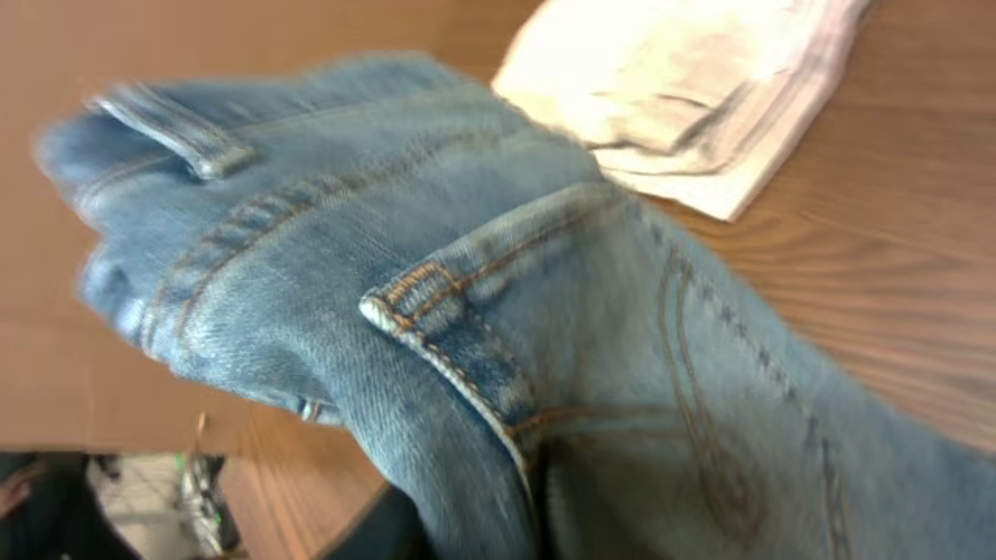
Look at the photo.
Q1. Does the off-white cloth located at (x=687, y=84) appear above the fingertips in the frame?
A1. yes

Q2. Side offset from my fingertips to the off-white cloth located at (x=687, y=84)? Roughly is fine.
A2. right by 147mm

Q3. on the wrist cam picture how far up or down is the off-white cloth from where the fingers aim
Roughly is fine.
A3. up by 46mm

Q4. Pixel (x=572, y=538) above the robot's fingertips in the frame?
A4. no

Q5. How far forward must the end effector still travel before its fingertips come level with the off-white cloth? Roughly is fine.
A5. 345mm

